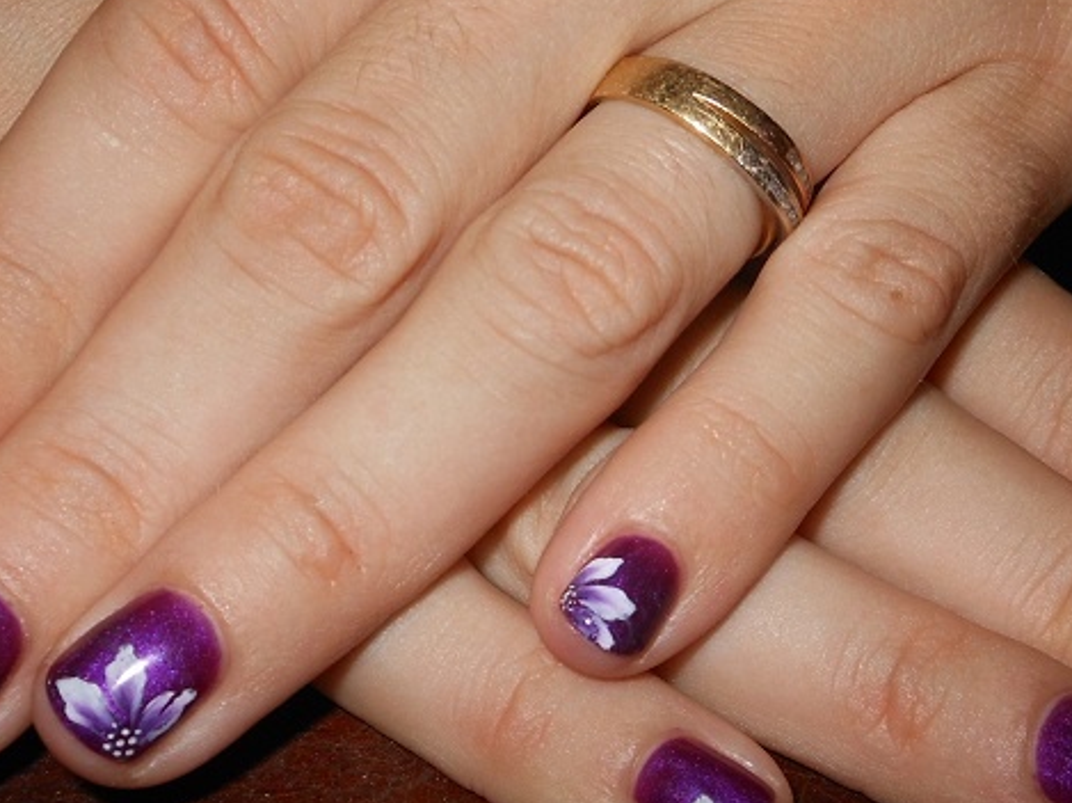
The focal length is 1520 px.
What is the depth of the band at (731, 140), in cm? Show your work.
Endpoints: (613, 64), (809, 208)
True size ≈ 2.0 cm
Size in pixels = sqrt((809 - 613)^2 + (208 - 64)^2) = 243 px
Distance from the camera = focal length * true size / size in pixels = 1520 * 2.0 / 243 = 12.5 cm
